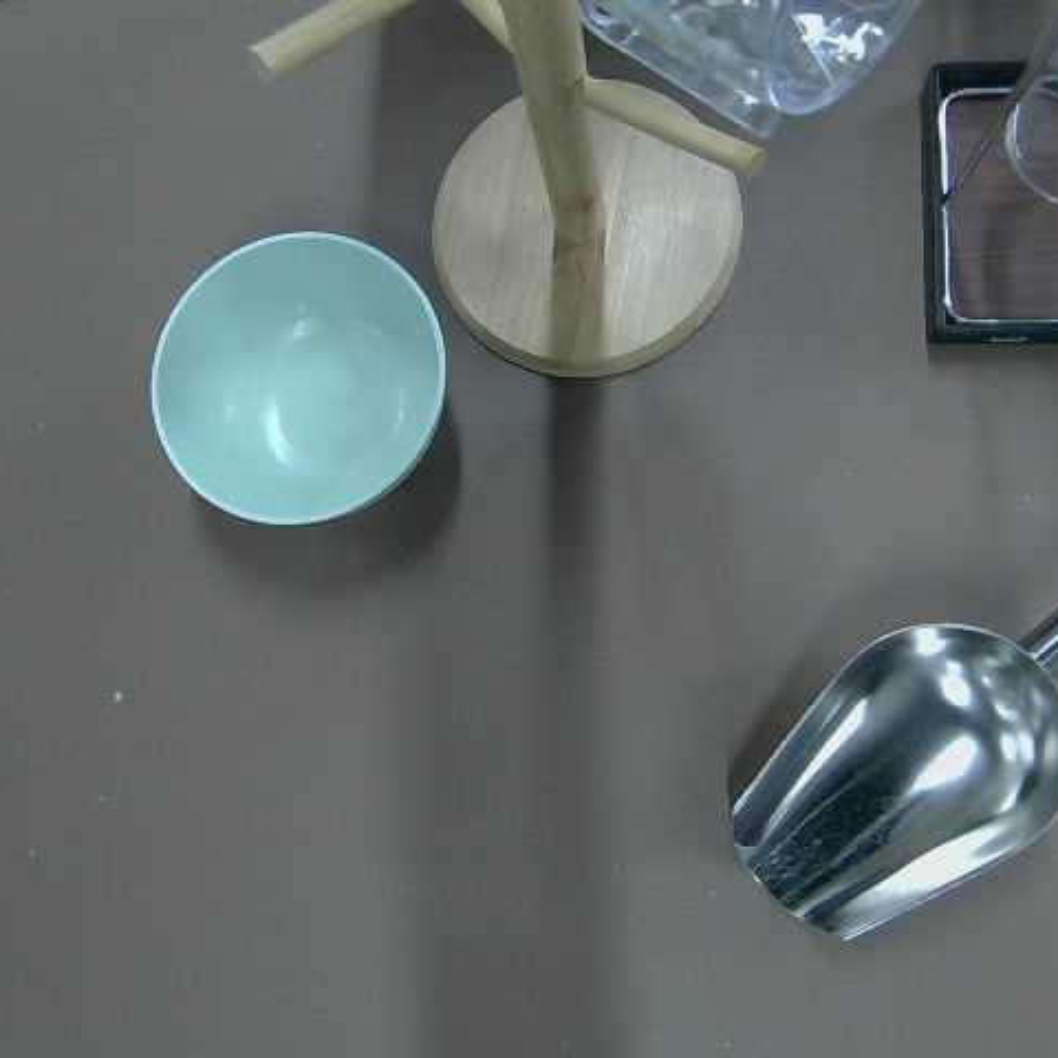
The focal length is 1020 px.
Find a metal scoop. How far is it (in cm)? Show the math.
Location: (931, 761)
Opposite edges: (953, 624), (1055, 815)
Apparent size = √((1055 − 953)² + (815 − 624)²) = 217 px
True size ≈ 8.3 cm
Depth = focal length × true size / apparent size = 1020 × 8.3 / 217 = 39.0 cm
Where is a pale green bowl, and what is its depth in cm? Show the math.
Location: (298, 353)
Opposite edges: (153, 378), (444, 378)
Apparent size = 444 − 153 = 291 px
True size ≈ 13.2 cm
Depth = focal length × true size / apparent size = 1020 × 13.2 / 291 = 46.3 cm
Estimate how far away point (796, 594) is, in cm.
46.5
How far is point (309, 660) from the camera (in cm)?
48.9
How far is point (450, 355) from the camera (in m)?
0.504
